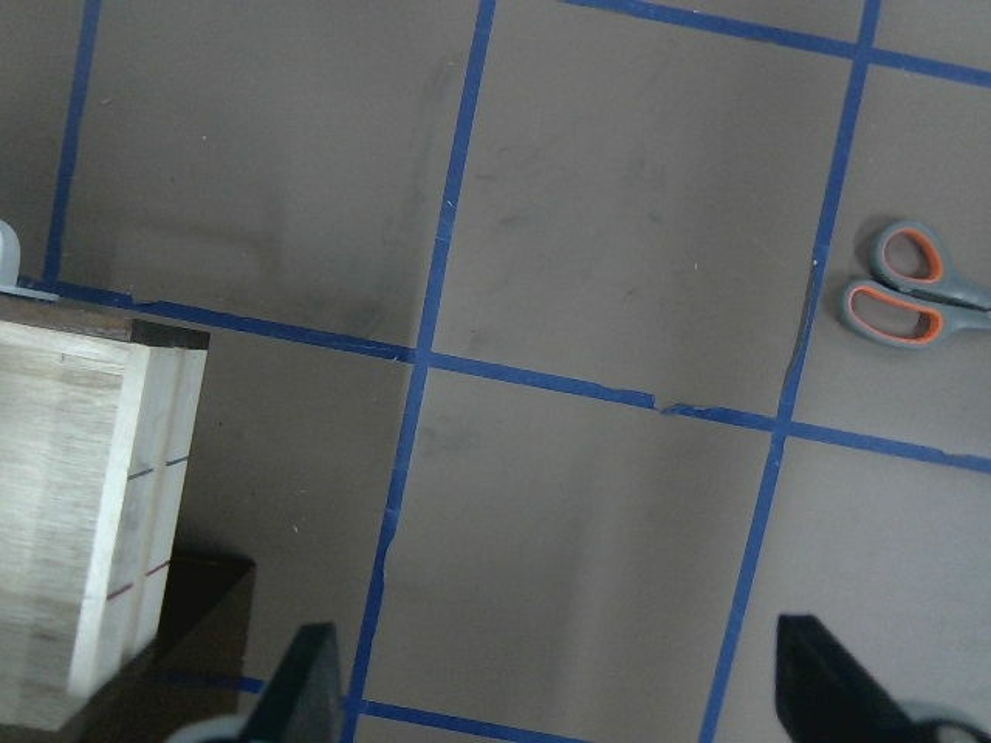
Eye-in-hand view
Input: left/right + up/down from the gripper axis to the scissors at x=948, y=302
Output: Right by 269 mm and up by 72 mm
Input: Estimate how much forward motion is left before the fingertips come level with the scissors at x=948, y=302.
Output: About 304 mm
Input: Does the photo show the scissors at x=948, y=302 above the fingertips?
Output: Yes
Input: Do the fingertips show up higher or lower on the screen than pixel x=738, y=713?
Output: Higher
